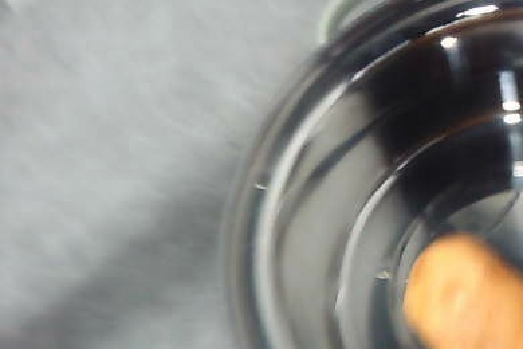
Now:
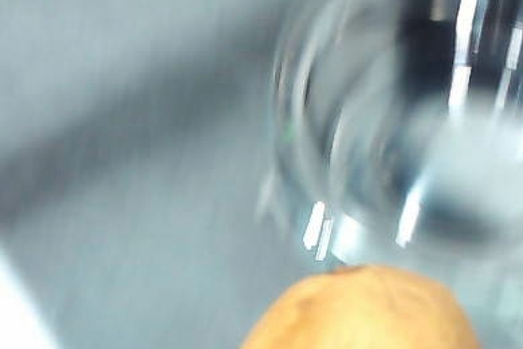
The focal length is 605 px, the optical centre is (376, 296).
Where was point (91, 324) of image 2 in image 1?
out of view
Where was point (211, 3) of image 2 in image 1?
[220, 130]
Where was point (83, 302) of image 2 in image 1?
out of view
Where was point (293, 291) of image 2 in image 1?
moved
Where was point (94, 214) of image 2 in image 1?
out of view
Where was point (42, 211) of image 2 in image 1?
out of view
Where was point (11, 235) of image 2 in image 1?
out of view
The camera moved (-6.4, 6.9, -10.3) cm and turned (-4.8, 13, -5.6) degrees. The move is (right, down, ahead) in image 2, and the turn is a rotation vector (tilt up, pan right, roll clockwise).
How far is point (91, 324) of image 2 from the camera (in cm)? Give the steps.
Match in image 1: out of view, so can't triangulate
Depth by eye ≈ 45.5 cm
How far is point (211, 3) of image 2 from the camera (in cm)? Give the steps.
Match in image 1: (220, 130)
Lens distortion: small
Corrected for the turn = (220, 130) rotated by (4.8, -13, 5.6) degrees = (77, 33)
Shift in x = 77 - 211 = -134 px
Pixels from centre = 77 - 376 = -299 px
Depth = (focal length × move right - pixels from centre × move ahead) / shift = (605 × (-6.4) - (-299) × (-10.3)) / (-134) = (-3872 - 3079.7) / (-134) = -6951.7 / (-134) = 51.9 cm
